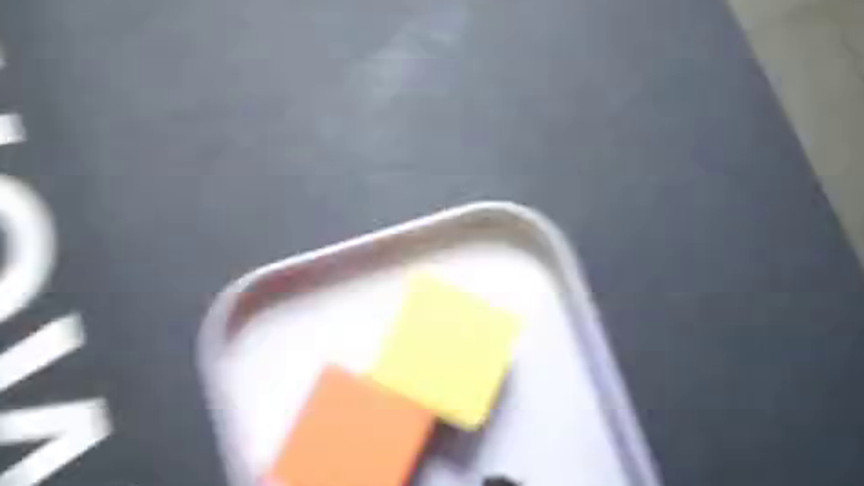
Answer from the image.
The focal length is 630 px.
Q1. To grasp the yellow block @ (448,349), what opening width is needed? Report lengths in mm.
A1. roughly 25 mm

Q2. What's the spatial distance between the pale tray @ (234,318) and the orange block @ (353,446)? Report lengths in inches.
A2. roughly 1.6 in

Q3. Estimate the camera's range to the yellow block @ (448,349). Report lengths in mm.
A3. roughly 133 mm

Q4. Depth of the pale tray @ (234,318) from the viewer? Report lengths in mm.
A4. roughly 146 mm

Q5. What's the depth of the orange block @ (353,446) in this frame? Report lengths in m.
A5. roughly 0.129 m

